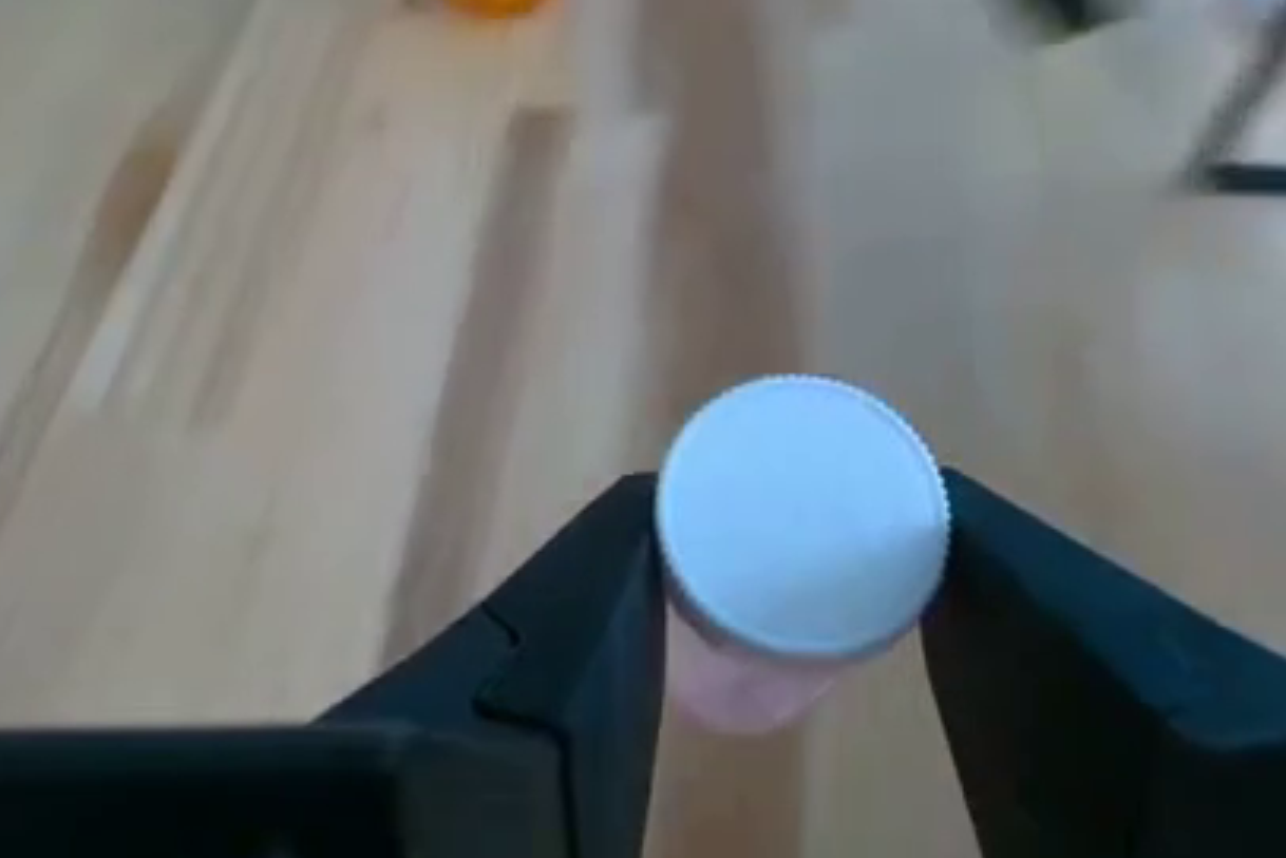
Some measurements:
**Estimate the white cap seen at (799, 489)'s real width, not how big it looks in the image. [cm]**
~2.6 centimeters

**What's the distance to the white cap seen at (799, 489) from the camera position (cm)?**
~9.0 centimeters

